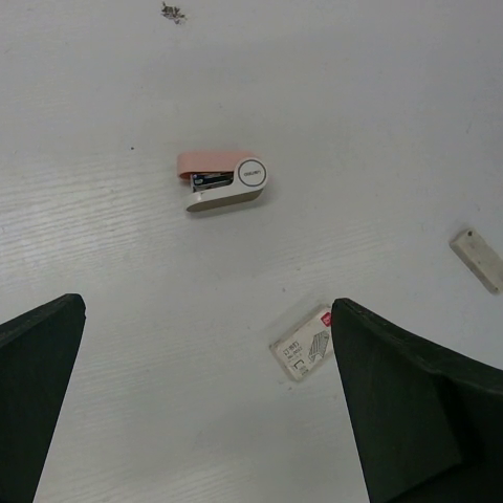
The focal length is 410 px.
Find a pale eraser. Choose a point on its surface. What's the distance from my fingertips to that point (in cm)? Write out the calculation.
Where the fingertips would meet: at (205, 304), depth ≈ 14.9 cm
Pale eraser: at (479, 257), depth ≈ 32.5 cm
Ahead = object depth - fingertip depth = 32.5 - 14.9 = 17.6 cm
Right of the fingertips ≈ 21.3 cm
Down from the fingertips ≈ -1.7 cm
Distance = √(ahead² + right² + down²) = √(17.6² + 21.3² + (-1.7)²) = 27.7 cm
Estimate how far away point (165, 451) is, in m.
0.29
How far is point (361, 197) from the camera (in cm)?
33.1
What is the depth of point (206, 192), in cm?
29.3
